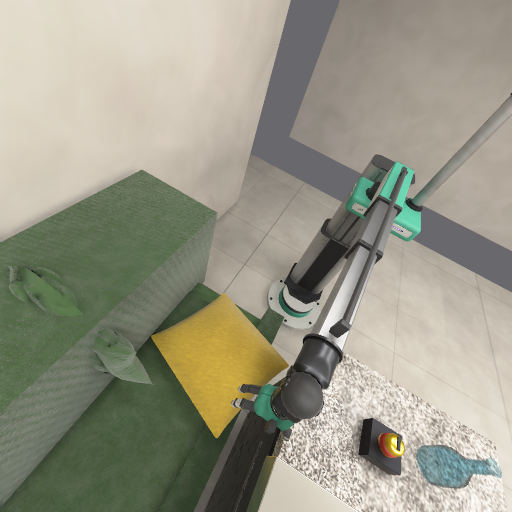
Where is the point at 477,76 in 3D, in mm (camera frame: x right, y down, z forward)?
(2574, -2086, 2839)

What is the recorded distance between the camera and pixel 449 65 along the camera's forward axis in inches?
113.49

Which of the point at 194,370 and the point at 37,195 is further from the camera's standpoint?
the point at 194,370

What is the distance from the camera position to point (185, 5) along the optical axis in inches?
36.01

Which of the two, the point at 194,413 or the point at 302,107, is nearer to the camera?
the point at 194,413

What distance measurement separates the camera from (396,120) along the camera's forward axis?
3424mm

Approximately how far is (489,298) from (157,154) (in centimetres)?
381.2

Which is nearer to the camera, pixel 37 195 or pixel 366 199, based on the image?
pixel 37 195

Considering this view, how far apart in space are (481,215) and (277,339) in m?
3.899

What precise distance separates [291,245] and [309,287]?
2.171 feet

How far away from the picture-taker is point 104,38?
732mm

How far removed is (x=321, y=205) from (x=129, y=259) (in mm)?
2780

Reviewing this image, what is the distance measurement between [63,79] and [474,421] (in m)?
3.108

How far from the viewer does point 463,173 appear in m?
3.459

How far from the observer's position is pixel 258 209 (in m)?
2.790

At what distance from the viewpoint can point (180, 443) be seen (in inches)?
35.22

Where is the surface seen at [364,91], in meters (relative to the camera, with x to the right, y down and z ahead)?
(1.502, -2.277, 3.382)

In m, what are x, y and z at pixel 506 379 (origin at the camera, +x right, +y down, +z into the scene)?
(2.285, 1.127, 2.229)

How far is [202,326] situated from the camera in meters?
1.079

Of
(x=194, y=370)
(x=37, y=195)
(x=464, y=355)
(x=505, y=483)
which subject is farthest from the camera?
(x=464, y=355)

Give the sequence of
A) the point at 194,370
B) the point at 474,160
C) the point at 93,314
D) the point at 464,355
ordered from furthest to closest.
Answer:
the point at 474,160
the point at 464,355
the point at 194,370
the point at 93,314

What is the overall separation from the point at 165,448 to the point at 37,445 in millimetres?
378

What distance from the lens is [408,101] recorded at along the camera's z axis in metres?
3.243
